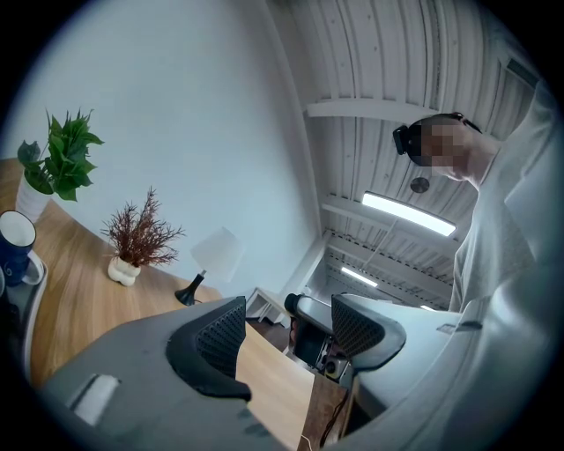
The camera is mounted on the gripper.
Estimate the distance from the camera to the spot at (282,225). Reply in plain English.
The spot at (282,225) sits about 6.4 feet away.
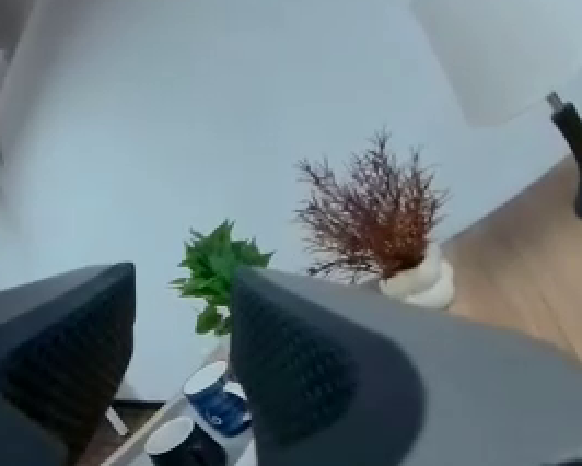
Estimate the distance from the camera to the spot at (191,254). Reply in plain English.
The spot at (191,254) sits about 2.2 feet away.
